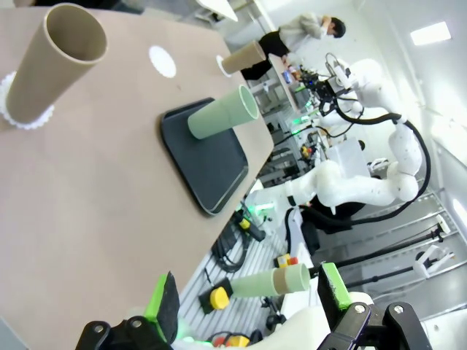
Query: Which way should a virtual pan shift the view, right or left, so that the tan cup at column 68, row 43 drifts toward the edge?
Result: Right.
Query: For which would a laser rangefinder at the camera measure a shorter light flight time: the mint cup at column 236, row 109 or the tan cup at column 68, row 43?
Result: The tan cup.
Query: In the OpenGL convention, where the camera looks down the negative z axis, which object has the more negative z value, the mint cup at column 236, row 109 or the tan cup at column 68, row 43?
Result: The mint cup.
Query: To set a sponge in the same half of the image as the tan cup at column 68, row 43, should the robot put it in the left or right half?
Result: Left.
